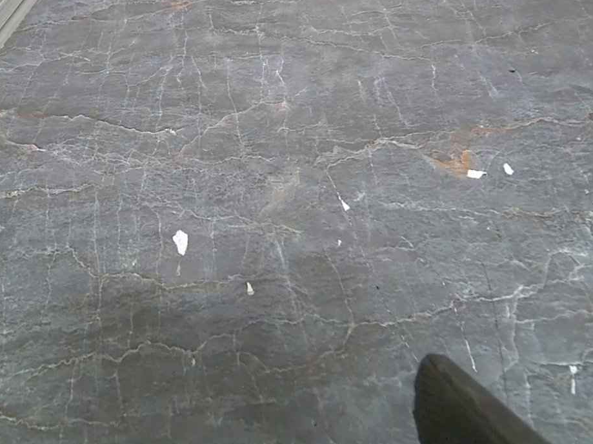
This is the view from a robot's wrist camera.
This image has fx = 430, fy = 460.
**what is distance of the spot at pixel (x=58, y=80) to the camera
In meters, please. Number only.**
0.216

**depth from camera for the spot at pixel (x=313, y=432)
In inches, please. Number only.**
6.1

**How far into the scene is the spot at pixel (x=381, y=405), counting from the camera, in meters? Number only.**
0.161

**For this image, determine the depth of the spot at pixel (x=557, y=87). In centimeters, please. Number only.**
23.4

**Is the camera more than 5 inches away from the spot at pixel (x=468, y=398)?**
No

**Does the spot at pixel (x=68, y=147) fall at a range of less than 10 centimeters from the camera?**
No

